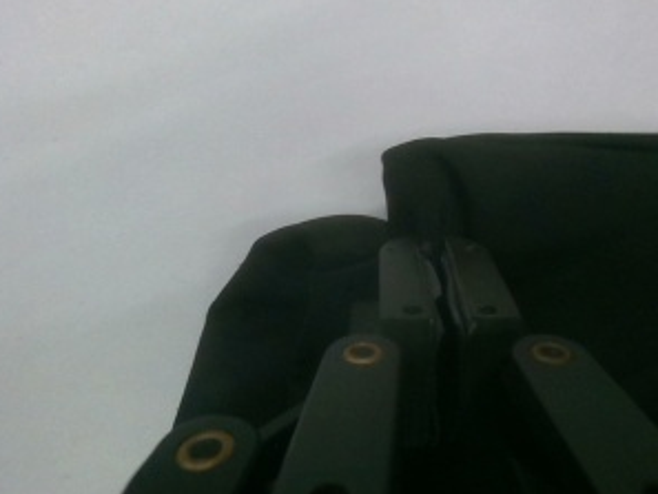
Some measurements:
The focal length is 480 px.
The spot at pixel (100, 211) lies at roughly 12.3 cm from the camera.
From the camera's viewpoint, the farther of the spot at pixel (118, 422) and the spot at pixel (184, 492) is the spot at pixel (118, 422).
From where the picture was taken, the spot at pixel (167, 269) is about 11.7 cm away.
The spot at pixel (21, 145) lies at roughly 12.9 cm from the camera.
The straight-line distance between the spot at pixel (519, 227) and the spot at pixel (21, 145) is 12.5 cm.
